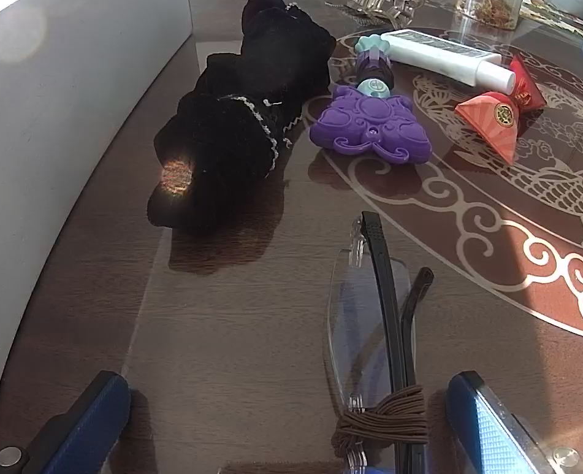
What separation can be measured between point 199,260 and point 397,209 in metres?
0.09

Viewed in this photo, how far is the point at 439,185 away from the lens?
16.9cm

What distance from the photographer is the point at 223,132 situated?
5.24 inches

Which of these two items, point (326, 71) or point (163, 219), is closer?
point (163, 219)

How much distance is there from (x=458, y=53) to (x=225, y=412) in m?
0.25

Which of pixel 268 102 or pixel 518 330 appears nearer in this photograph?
pixel 518 330

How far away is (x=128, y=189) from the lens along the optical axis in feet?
0.55

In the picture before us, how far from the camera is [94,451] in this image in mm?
76

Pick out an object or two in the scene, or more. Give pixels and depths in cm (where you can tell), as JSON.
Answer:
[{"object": "purple toy", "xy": [372, 128], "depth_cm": 16.7}, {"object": "red pouch", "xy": [495, 122], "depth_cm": 17.7}, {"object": "white tube", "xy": [442, 57], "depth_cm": 21.4}, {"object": "brown hair tie", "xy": [384, 422]}]

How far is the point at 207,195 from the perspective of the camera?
0.13 metres

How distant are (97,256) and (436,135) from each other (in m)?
0.18

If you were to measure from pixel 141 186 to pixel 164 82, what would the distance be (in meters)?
0.11

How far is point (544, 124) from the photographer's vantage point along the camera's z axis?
21.7 centimetres

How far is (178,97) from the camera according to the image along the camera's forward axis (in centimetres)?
21.9

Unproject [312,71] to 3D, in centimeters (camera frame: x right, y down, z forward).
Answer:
(1.2, -9.4, 20.1)

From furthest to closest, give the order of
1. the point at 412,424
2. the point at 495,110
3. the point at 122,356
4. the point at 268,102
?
the point at 495,110 → the point at 268,102 → the point at 122,356 → the point at 412,424

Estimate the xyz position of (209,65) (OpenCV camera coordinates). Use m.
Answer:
(-0.038, -0.082, 0.164)

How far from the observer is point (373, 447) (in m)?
0.10
